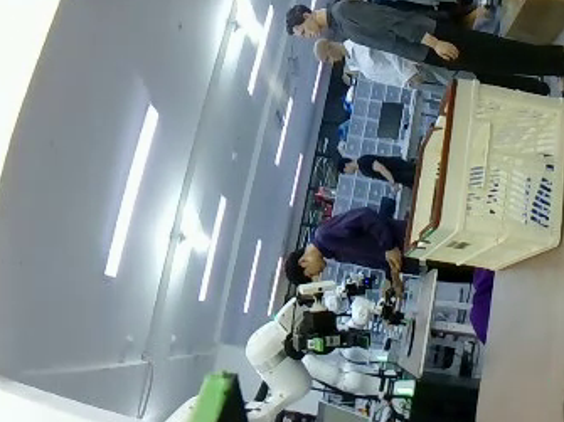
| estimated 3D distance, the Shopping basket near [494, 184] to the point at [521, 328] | 0.27 m |
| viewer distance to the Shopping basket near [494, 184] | 0.86 m |
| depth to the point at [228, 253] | 5.02 m |
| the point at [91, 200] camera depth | 2.83 m |
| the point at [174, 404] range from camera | 4.38 m |
